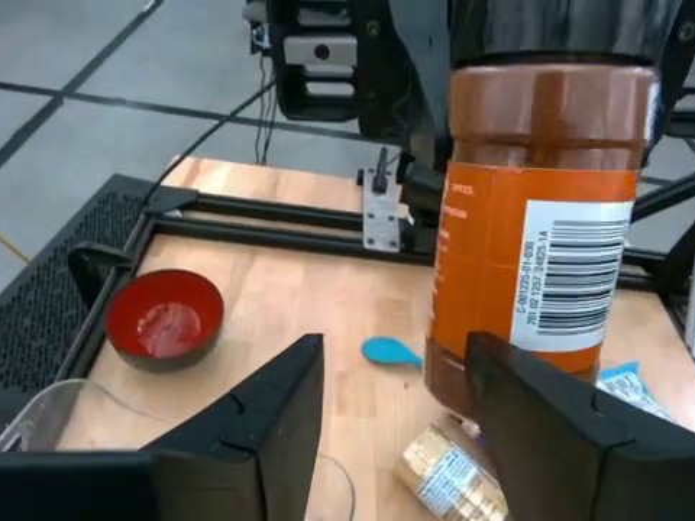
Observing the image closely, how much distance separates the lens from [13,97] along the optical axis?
2.27m

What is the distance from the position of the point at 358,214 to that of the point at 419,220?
3.50 inches

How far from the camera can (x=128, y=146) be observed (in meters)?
2.12

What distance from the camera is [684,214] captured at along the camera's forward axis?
229.7 centimetres

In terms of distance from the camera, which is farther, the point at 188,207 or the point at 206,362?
the point at 188,207

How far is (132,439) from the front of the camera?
438 mm

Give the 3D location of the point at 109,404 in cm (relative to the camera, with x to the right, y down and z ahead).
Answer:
(-23.4, 14.1, 45.7)

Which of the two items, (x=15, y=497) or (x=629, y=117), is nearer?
(x=15, y=497)

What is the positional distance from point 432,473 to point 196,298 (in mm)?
293

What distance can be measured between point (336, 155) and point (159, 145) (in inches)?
32.19

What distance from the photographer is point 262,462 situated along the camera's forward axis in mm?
60

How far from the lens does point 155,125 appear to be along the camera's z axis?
7.447 feet

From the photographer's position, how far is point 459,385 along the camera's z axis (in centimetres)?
10.8

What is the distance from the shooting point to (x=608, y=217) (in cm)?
9.6

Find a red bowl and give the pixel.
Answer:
(165, 314)

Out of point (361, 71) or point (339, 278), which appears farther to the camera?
point (339, 278)

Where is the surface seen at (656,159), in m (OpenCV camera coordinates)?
(1.854, -0.604, 2.785)

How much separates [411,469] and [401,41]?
14.57 inches
